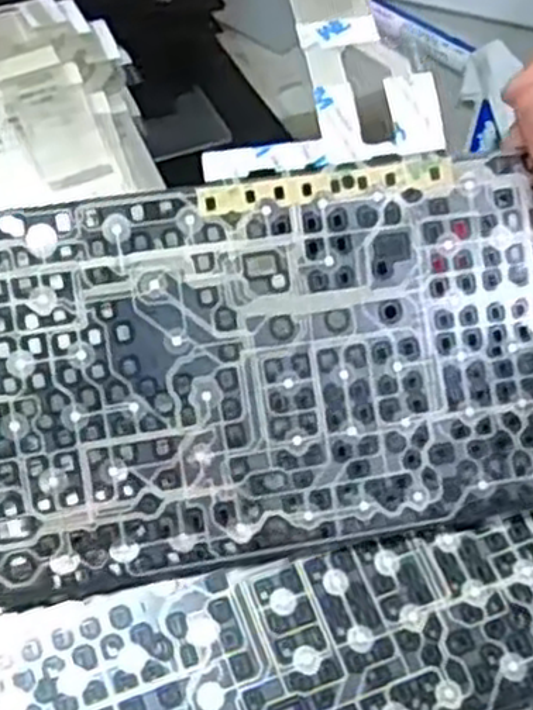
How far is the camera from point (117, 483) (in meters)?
0.30

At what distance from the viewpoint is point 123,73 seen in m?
0.44

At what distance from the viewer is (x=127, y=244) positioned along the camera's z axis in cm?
30.2

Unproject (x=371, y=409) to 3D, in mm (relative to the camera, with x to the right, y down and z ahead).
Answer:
(34, 18, 324)

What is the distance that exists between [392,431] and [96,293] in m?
0.11

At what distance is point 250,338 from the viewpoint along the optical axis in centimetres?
31.3

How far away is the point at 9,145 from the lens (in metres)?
0.39

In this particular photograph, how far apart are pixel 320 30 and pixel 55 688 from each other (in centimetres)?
23.0

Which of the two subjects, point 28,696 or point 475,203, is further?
point 475,203

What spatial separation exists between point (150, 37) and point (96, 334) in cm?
21.9

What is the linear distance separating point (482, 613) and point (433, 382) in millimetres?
77

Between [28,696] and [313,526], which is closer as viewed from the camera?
[28,696]

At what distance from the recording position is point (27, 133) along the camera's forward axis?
0.39m

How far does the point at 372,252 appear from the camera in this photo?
322 millimetres

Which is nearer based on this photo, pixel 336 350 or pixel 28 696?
pixel 28 696

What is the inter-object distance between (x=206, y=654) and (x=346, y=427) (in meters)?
0.09

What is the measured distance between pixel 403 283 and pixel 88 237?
0.347 feet

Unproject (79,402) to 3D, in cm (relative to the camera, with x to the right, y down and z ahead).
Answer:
(-5.9, 1.5, 30.1)

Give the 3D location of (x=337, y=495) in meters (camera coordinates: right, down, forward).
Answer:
(0.023, 0.046, 0.320)

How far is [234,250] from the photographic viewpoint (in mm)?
310

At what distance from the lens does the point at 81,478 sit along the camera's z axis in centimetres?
30.1
